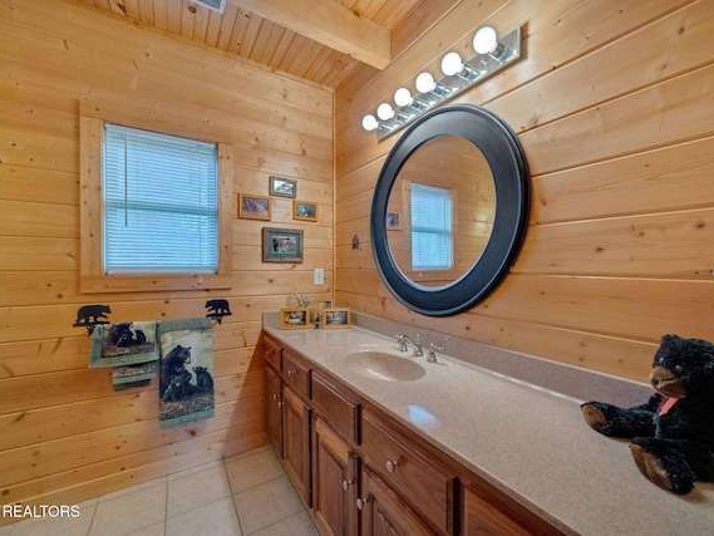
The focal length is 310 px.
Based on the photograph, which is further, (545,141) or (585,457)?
(545,141)

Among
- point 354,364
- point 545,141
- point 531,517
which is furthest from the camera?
point 354,364

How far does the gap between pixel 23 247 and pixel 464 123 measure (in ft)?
7.27

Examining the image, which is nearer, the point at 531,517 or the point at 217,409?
the point at 531,517

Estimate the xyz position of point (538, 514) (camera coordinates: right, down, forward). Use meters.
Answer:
(0.32, 0.43, 0.53)

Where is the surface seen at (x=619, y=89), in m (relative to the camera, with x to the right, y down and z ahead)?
(0.78, -0.53, 0.88)

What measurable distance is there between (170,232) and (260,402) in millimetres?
1273

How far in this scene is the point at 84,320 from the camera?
67.0 inches

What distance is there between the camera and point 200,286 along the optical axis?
1.95 metres

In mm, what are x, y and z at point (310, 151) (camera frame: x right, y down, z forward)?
(-343, -876, 2314)

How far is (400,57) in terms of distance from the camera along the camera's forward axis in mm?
1775

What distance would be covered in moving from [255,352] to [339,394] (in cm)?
115

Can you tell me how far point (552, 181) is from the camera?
104 cm

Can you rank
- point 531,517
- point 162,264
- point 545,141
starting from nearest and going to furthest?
point 531,517 → point 545,141 → point 162,264

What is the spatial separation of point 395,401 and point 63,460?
1.94 m

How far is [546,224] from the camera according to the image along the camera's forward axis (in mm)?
1052

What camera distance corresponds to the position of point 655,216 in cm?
81

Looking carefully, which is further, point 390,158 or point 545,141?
point 390,158

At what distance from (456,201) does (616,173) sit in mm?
610

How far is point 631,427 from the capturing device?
28.1 inches

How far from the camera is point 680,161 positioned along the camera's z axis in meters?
0.77

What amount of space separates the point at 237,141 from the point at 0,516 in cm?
232

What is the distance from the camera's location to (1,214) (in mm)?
1546
